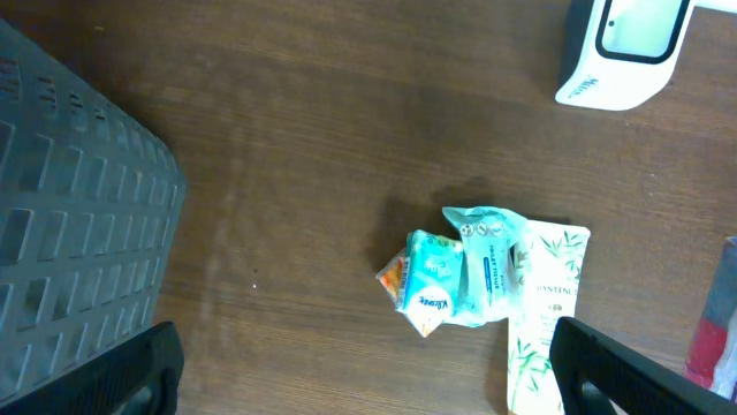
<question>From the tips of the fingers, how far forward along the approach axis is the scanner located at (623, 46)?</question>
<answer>That'd be 30.4 centimeters.</answer>
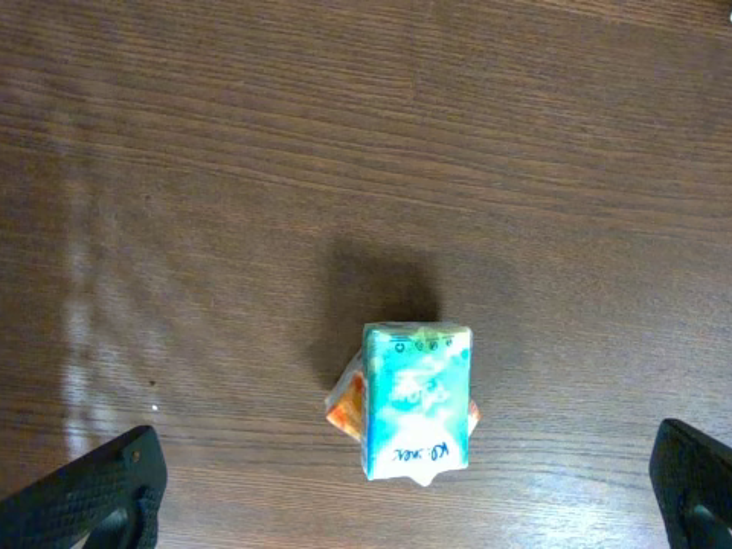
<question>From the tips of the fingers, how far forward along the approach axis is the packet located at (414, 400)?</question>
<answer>That'd be 11.8 centimeters.</answer>
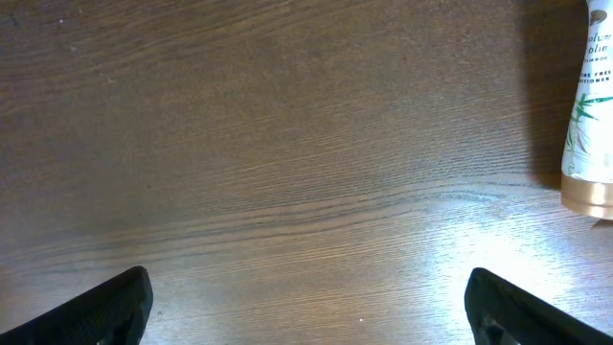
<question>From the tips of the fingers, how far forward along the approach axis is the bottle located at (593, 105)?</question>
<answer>That'd be 11.8 centimeters.</answer>
